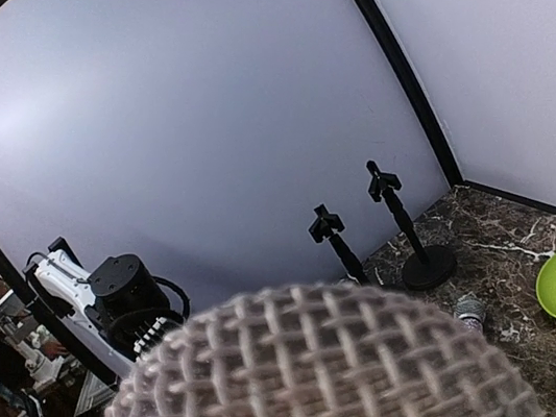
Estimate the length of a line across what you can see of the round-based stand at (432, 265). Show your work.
Real span ≈ 10.4 cm
Edges: (404, 281), (453, 254)
Span in pixels = √((453 − 404)² + (281 − 254)²) = 56 px
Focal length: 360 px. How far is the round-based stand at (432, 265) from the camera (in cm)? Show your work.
Depth = focal length × real span / span in pixels = 360 × 10.4 / 56 = 66.9 cm
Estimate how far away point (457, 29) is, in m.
0.577
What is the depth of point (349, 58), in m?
0.762
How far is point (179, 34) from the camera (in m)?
0.639
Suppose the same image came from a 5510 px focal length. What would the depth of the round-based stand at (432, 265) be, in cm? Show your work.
Depth = focal length × real span / span in pixels = 5510 × 10.4 / 56 = 1023.3 cm
